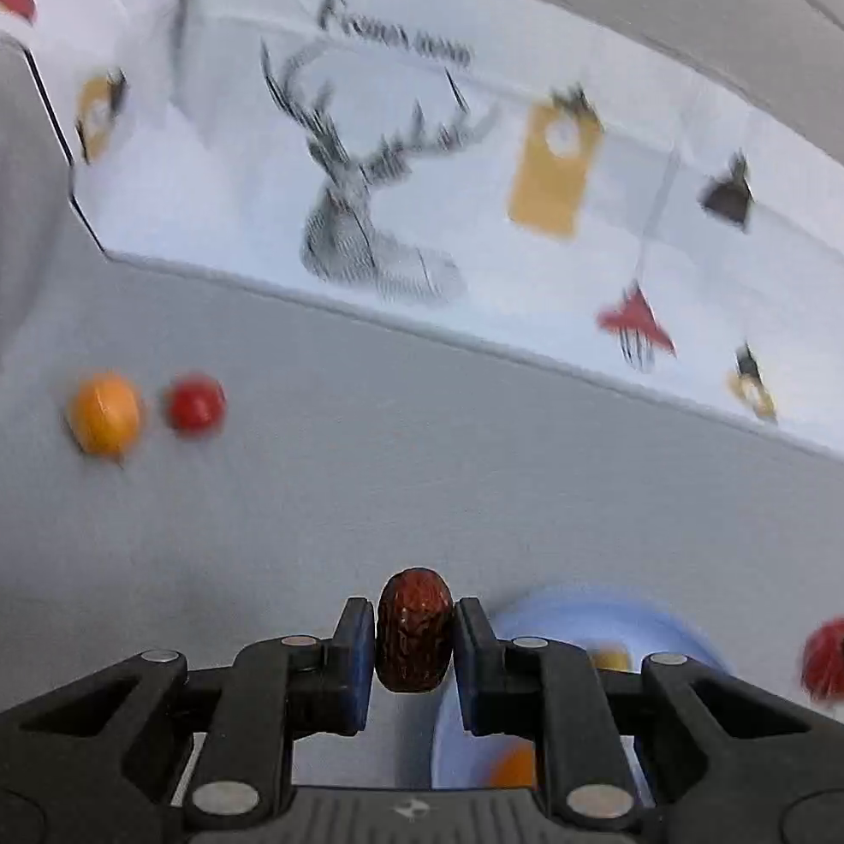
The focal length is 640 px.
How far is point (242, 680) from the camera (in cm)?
9.0
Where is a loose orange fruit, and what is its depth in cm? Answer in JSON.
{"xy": [104, 413], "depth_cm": 27.2}
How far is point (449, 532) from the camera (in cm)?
33.9
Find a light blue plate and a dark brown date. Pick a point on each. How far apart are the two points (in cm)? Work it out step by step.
Light blue plate: pixel (573, 613), depth ≈ 31.0 cm
Dark brown date: pixel (413, 630), depth ≈ 13.8 cm
Gap across the image ≈ 8.9 cm
Depth gap = 31.0 − 13.8 = 17.2 cm
Total distance = √(gap across the image² + depth gap²) = √(8.9² + 17.2²) = 19.4 cm
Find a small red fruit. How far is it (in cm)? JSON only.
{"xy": [194, 403], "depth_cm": 30.4}
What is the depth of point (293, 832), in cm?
5.5
